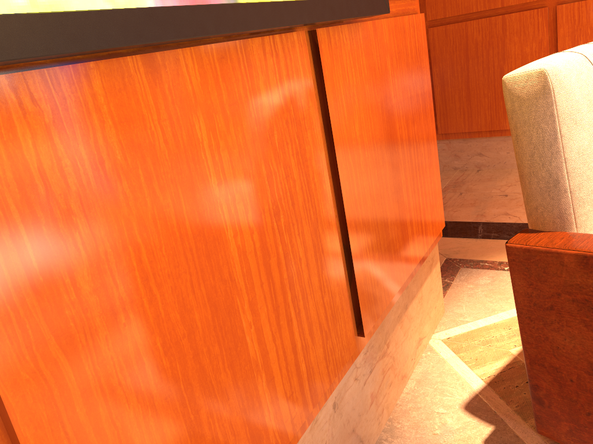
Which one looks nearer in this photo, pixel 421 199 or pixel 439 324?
pixel 421 199

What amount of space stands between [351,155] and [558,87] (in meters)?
0.47

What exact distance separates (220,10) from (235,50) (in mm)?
141

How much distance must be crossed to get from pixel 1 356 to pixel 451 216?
2.73 metres

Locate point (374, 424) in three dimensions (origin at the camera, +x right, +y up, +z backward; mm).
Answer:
(220, -628, -1442)

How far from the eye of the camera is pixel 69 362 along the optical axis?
594mm

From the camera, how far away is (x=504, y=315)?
1.93 meters

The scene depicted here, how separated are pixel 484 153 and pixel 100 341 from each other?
3.51m

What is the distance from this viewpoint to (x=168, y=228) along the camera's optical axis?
2.38 feet

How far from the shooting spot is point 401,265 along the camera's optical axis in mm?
1510

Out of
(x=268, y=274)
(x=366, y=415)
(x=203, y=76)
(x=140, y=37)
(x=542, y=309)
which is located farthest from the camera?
(x=366, y=415)

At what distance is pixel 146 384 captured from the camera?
69cm

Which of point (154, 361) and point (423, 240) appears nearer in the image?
point (154, 361)

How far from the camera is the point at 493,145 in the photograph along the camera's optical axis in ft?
12.0

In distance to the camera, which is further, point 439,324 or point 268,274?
point 439,324

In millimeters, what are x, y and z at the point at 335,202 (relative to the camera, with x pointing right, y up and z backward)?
(90, -3, -1195)

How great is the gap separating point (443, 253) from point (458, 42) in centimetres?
170

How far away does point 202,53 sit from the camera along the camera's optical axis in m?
0.78

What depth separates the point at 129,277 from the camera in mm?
667

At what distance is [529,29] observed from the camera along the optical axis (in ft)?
10.7

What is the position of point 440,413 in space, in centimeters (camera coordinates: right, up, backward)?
(42, -62, -151)

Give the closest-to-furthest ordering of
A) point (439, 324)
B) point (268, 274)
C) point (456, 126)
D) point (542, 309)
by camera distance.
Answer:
point (268, 274) < point (542, 309) < point (439, 324) < point (456, 126)

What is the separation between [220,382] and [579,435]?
0.93 m
